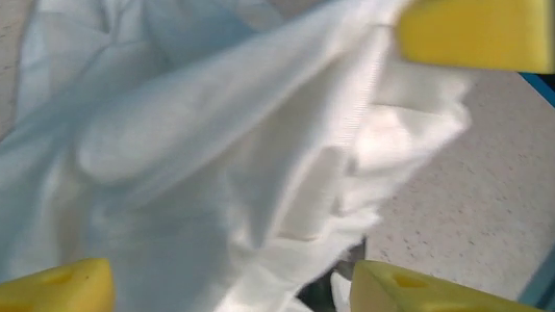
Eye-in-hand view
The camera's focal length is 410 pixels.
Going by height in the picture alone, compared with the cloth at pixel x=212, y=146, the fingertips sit lower.
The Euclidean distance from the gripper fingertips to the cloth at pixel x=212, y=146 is 6.8 cm.
